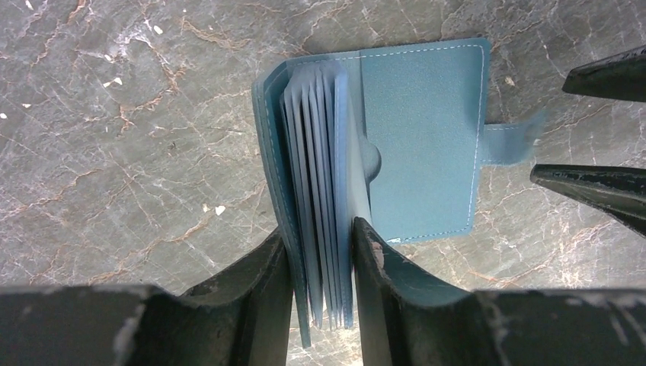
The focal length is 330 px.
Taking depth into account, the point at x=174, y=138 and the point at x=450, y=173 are 6 inches apart.
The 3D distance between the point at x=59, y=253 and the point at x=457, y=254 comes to 9 inches.
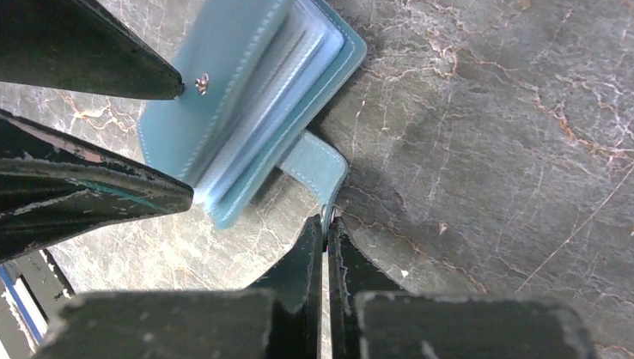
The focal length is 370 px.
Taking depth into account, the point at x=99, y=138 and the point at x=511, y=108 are 9 inches apart.
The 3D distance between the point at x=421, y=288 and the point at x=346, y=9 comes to 5 inches.
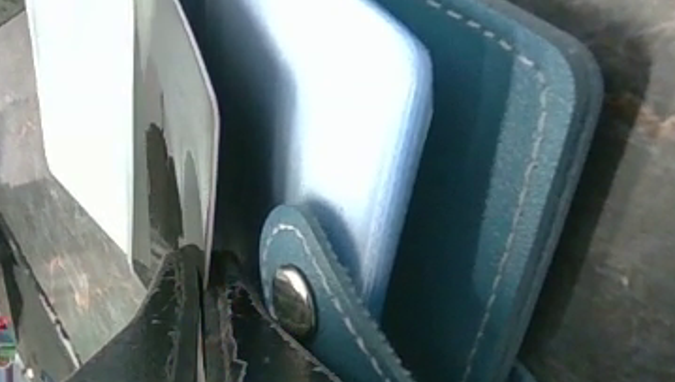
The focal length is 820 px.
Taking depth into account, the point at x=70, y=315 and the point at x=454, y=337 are 12 inches apart.
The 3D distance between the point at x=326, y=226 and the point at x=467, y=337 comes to 1 inch.
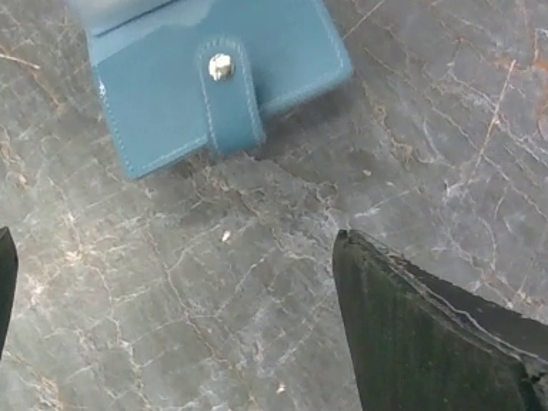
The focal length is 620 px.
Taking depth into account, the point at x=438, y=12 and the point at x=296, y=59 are 5 inches apart.
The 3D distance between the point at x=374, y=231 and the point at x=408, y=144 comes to 2 inches.
